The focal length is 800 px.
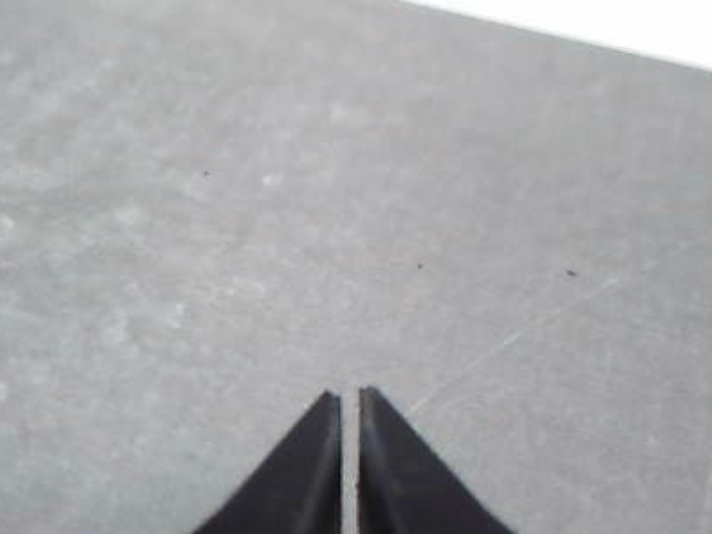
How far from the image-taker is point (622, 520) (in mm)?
356

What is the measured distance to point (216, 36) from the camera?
1.993 feet

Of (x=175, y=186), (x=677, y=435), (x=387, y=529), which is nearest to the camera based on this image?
(x=387, y=529)

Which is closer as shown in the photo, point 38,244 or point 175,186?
point 38,244

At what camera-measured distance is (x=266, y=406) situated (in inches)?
14.77

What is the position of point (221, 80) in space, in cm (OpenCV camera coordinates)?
(-9.6, -13.2, 56.6)

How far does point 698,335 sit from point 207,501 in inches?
10.79

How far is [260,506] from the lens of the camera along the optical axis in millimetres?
89

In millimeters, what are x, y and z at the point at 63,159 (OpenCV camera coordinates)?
(-177, -65, 484)

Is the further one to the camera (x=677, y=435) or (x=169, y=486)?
(x=677, y=435)

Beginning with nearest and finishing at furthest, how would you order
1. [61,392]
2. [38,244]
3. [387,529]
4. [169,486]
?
[387,529], [169,486], [61,392], [38,244]

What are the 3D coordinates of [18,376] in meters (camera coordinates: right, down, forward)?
(-0.154, 0.050, 0.371)

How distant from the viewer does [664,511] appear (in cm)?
36.2

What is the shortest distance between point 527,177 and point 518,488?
0.761 feet

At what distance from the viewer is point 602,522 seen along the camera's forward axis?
1.162ft

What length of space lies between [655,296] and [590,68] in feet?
0.825

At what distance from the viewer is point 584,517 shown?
35.5cm

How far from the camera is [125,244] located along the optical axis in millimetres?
438

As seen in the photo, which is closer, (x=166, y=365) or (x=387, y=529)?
(x=387, y=529)

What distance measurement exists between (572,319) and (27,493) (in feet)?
0.915

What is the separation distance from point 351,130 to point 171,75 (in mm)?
137

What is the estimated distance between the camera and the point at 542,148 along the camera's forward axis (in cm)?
55.1

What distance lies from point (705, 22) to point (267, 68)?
352 mm
